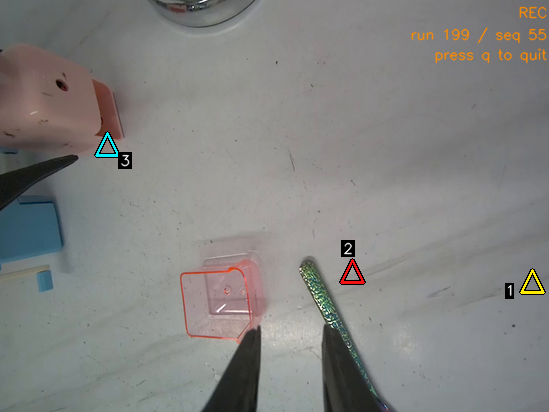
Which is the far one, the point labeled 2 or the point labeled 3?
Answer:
point labeled 3
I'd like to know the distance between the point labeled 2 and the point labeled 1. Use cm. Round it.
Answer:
12
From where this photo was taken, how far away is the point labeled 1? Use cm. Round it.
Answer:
16
